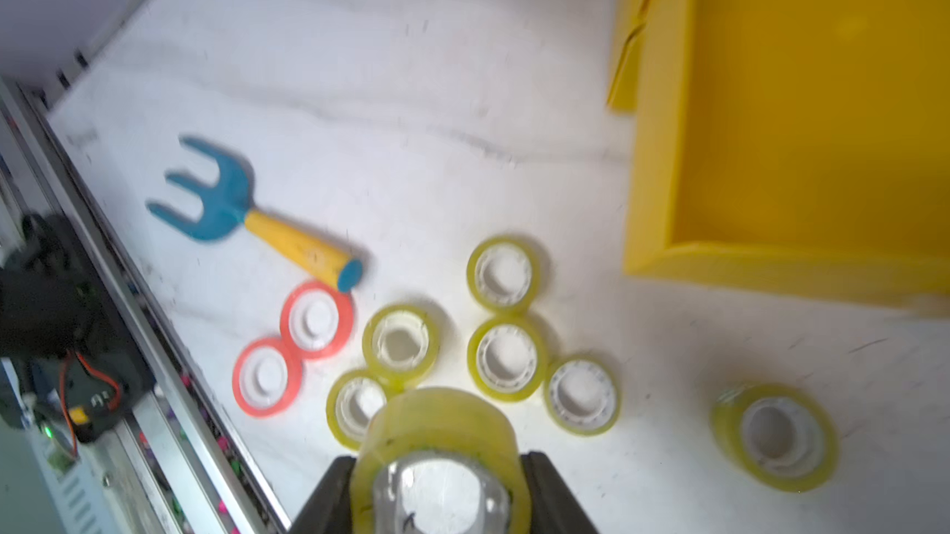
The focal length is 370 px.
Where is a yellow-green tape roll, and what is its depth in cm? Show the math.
Pixel: (775, 434)
Endpoints: (749, 472), (805, 394)
Span in pixels = sqrt((805 - 749)^2 + (472 - 394)^2) = 96 px
Actual span ≈ 4.9 cm
Distance = focal length * actual span / span in pixels = 370 * 4.9 / 96 = 18.9 cm
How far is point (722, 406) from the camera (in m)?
0.21
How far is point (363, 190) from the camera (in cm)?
28.8
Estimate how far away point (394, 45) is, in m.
0.31
